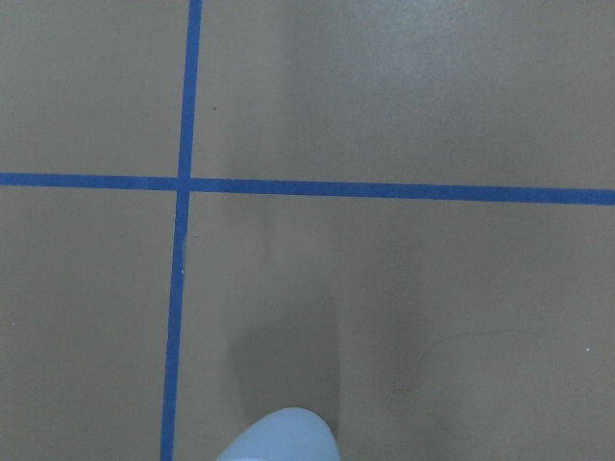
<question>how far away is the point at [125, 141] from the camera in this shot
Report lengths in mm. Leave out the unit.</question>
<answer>337</answer>
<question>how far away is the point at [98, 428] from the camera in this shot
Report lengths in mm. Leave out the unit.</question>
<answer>331</answer>
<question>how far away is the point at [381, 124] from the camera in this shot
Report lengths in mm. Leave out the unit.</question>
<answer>308</answer>
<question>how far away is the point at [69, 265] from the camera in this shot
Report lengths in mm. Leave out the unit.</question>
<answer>340</answer>
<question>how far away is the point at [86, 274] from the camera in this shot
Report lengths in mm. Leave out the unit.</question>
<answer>337</answer>
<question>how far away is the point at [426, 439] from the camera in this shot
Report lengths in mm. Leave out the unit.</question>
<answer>297</answer>
